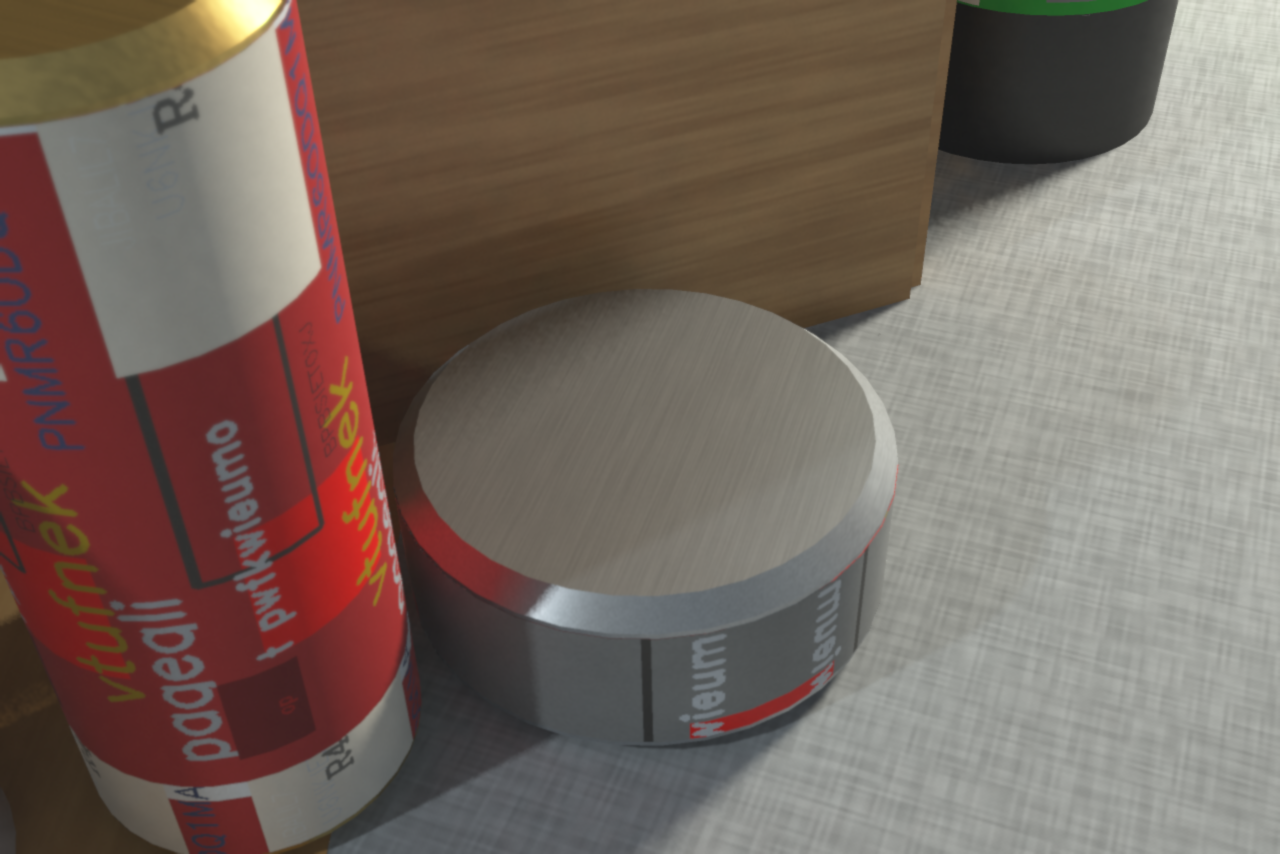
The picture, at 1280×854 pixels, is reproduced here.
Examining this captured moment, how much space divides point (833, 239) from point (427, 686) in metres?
0.13

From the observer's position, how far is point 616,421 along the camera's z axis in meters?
0.25

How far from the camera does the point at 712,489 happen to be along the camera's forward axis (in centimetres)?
24.1

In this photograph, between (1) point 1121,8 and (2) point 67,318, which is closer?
(2) point 67,318

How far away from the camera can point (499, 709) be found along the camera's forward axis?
0.831ft

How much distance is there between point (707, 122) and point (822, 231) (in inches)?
1.64

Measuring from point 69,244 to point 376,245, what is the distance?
0.395 ft

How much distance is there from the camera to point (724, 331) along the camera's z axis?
272mm

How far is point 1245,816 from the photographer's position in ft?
0.77

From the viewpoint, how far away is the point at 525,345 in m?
0.27

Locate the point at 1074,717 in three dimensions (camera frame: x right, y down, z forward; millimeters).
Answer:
(72, 48, 250)

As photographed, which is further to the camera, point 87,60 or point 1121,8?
point 1121,8

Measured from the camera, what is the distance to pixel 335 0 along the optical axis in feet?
0.79

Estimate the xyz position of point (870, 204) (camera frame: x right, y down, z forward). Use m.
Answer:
(0.048, -0.046, 0.315)

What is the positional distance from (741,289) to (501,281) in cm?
5.4

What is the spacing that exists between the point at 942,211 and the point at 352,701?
0.672 feet

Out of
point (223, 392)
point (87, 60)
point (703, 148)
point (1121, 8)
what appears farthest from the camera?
point (1121, 8)

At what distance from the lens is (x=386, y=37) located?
0.25 metres

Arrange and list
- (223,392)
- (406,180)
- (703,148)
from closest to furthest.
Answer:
(223,392) → (406,180) → (703,148)

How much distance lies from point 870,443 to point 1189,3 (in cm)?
26.1

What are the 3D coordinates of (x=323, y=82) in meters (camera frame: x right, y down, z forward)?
(-0.052, -0.057, 0.250)

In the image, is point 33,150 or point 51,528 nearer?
point 33,150

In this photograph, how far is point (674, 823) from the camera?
23.6 centimetres
